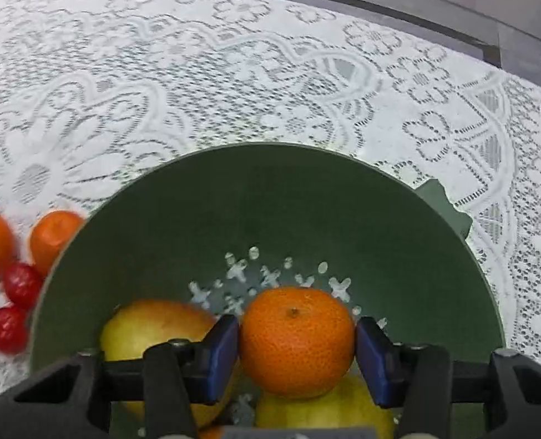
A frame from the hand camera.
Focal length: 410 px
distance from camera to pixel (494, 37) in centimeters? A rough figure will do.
113 cm.
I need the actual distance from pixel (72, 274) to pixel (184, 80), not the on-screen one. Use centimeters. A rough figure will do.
22 cm.
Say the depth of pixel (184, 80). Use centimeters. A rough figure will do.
34 cm.
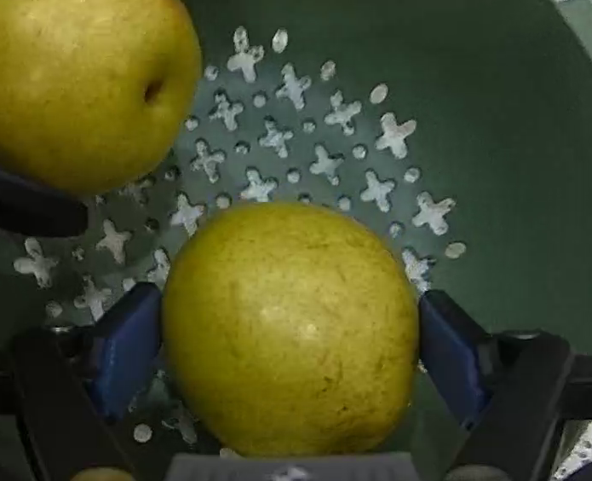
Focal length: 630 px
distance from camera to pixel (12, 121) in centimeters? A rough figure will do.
12 cm.
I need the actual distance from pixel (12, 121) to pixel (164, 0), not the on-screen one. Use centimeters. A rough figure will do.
4 cm.
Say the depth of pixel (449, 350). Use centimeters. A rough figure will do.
12 cm.
